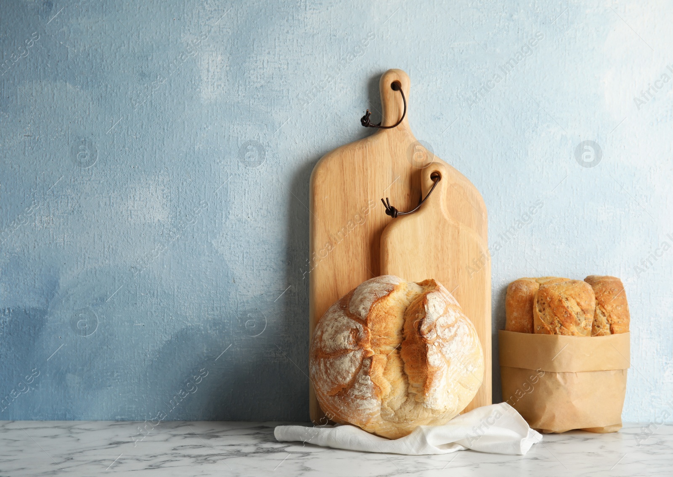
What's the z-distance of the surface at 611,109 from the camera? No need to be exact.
about 103 centimetres

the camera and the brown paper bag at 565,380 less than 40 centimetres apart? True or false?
false

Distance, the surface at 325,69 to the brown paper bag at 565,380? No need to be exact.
about 54 centimetres

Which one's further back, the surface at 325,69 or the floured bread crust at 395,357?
the surface at 325,69

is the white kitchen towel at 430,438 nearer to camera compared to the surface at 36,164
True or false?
true

